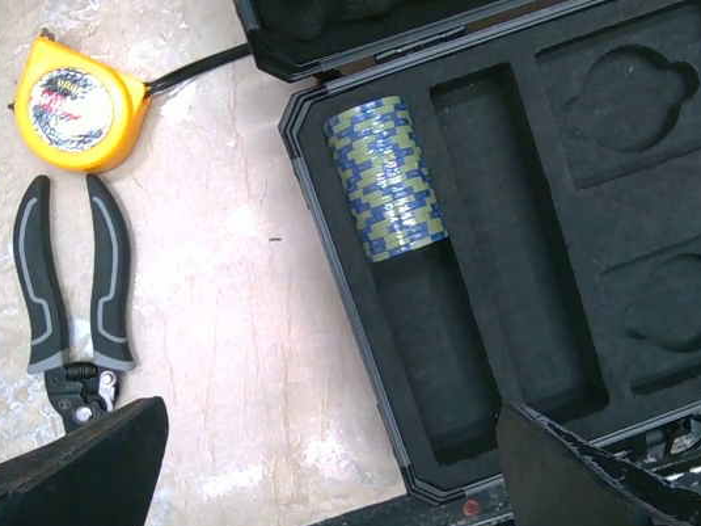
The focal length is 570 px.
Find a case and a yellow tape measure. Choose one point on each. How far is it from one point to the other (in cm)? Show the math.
Case: pixel (663, 138), depth ≈ 27.9 cm
Yellow tape measure: pixel (80, 104), depth ≈ 27.8 cm
Offset in the image plane ≈ 29.1 cm
Depth offset = 27.9 − 27.8 = 0.1 cm
Straight-line distance = √(offset in the image plane² + depth offset²) = √(29.1² + 0.1²) = 29.1 cm
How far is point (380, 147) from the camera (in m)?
0.247
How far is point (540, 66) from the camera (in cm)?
27.0
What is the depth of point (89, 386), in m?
0.309
